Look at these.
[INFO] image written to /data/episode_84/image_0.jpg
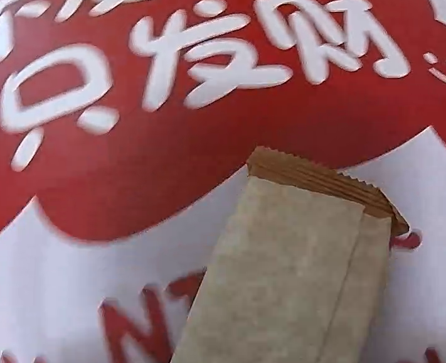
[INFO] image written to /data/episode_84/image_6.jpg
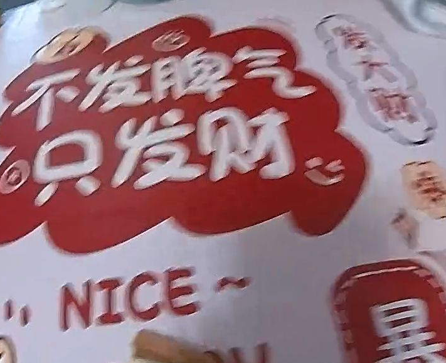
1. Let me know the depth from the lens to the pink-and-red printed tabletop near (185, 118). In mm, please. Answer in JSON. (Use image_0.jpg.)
{"estimate_mm": 162}
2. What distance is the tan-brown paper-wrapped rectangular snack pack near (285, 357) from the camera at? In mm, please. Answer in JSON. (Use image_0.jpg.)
{"estimate_mm": 98}
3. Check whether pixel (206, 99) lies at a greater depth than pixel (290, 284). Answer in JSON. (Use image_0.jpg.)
{"estimate": true}
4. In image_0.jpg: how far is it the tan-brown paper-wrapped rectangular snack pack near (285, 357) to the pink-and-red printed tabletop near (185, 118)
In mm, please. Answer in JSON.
{"estimate_mm": 104}
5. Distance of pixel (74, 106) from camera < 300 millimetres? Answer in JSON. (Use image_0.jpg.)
{"estimate": true}
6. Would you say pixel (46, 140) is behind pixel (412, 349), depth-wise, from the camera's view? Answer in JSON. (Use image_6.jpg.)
{"estimate": true}
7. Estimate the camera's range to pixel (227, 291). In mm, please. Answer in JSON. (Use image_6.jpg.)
{"estimate_mm": 233}
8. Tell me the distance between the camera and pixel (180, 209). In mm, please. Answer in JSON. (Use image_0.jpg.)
{"estimate_mm": 142}
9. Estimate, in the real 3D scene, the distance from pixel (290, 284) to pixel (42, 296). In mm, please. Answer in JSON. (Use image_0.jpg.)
{"estimate_mm": 89}
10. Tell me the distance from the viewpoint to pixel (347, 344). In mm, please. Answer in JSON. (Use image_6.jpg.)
{"estimate_mm": 212}
